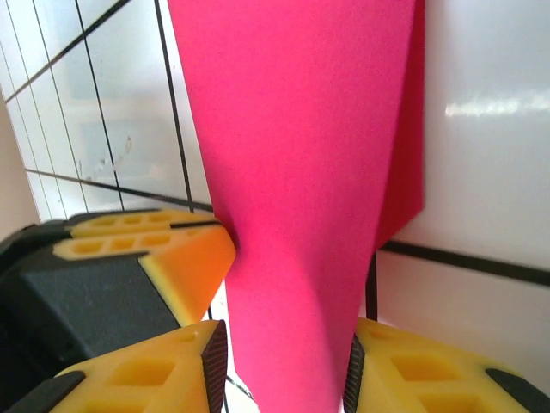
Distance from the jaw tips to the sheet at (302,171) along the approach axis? Approx. 1.3in.
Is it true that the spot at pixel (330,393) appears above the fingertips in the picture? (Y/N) N.
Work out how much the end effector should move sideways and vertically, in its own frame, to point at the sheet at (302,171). Right: 0.2in, up: 1.4in.
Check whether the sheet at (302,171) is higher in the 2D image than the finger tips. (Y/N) Y.
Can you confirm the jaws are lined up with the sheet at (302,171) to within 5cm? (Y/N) Y.
